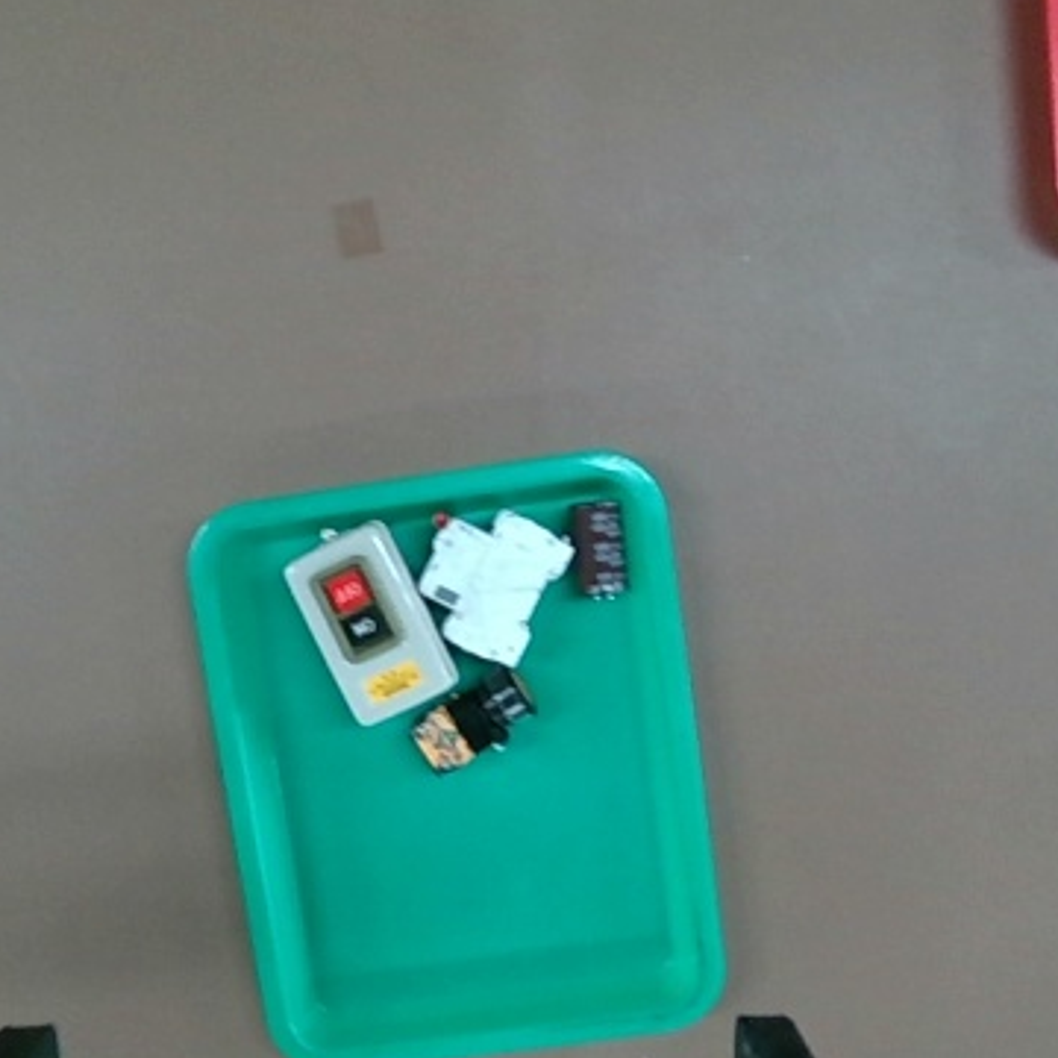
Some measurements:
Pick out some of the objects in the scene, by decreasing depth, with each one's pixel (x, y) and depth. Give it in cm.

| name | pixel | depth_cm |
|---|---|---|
| black capacitor | [598, 527] | 61.7 |
| white circuit breaker | [492, 583] | 61.4 |

